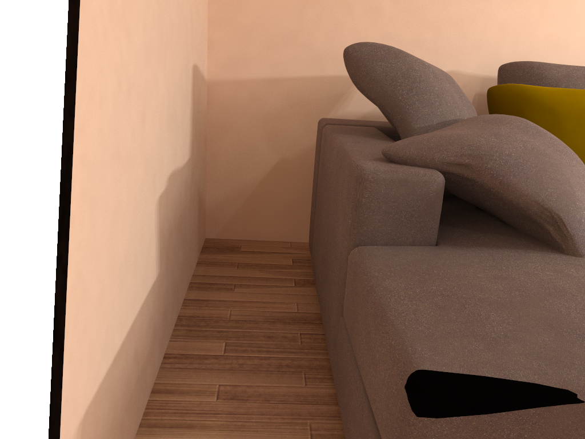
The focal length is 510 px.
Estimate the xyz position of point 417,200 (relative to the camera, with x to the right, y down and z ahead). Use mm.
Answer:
(351, -52, 1425)

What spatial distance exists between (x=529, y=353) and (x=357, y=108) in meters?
2.03

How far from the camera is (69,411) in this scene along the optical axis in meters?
0.91

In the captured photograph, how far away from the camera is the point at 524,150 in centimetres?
147

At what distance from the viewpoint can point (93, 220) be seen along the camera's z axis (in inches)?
39.0

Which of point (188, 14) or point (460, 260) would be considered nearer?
point (460, 260)

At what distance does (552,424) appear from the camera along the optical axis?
0.88 m

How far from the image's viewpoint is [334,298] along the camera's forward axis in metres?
1.68

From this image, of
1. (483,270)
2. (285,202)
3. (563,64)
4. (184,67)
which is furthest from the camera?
(285,202)

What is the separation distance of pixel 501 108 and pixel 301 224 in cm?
125

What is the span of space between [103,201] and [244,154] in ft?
5.94

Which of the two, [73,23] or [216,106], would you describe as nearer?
[73,23]

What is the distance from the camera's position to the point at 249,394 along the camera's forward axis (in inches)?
64.2

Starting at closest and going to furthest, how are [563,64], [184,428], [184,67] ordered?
1. [184,428]
2. [184,67]
3. [563,64]

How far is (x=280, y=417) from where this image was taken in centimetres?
153

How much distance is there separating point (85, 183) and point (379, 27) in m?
2.12

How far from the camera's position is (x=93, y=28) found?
37.0 inches

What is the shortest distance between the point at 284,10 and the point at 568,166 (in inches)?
65.5

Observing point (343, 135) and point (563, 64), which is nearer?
point (343, 135)

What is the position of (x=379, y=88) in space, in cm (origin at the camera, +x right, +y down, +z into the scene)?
(32, -49, 189)

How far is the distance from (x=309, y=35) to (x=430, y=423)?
221cm

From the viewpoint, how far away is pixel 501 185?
4.49 feet

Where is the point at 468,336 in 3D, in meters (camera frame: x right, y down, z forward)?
(0.33, 0.22, 0.96)
